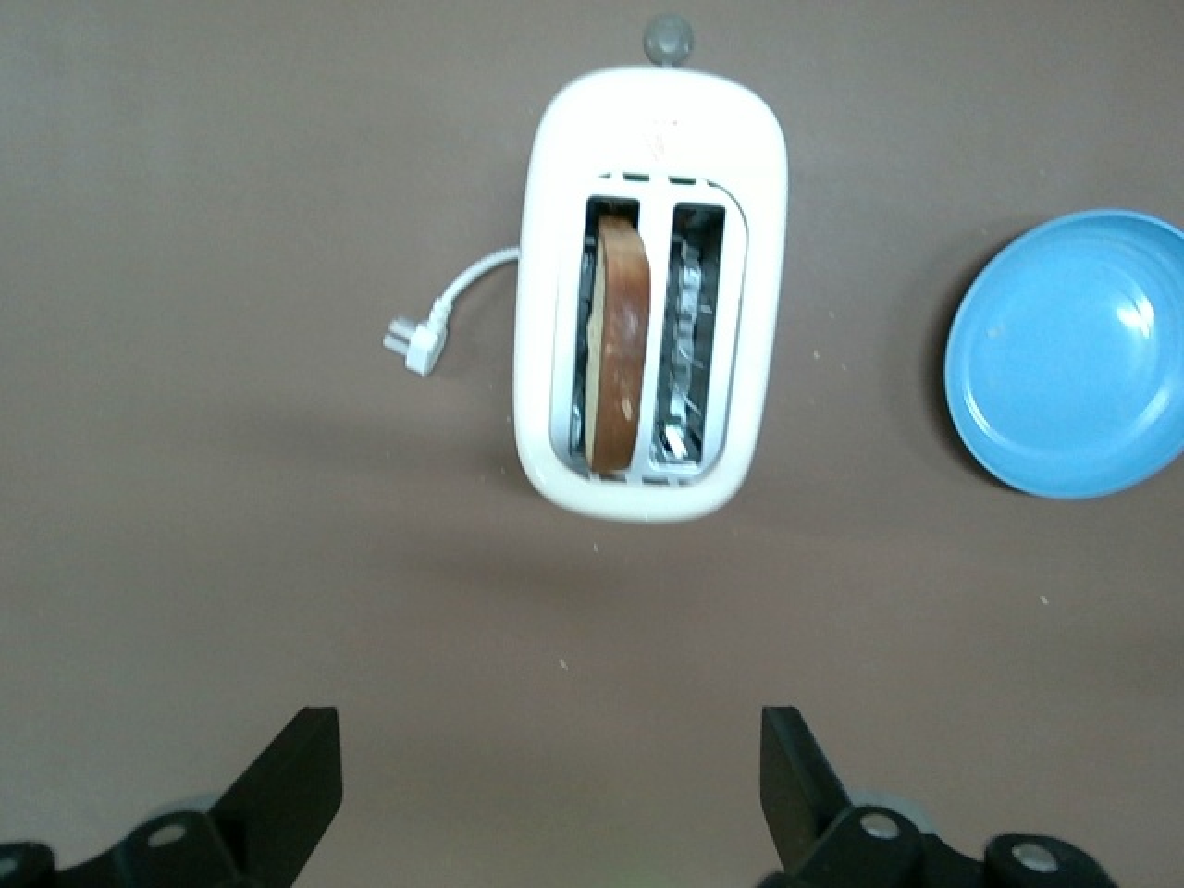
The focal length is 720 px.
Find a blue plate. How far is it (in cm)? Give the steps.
Pixel: (1075, 352)
Endpoints: (1063, 217), (1063, 498)
Span in pixels = 498 - 217 = 281 px
Physical span: about 19.6 cm
Depth = focal length * physical span / span in pixels = 720 * 19.6 / 281 = 50.2 cm
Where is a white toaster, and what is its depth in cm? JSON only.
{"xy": [555, 370], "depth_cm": 35.3}
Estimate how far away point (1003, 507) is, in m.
0.535
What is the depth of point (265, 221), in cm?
48.9
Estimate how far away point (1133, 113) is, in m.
0.476
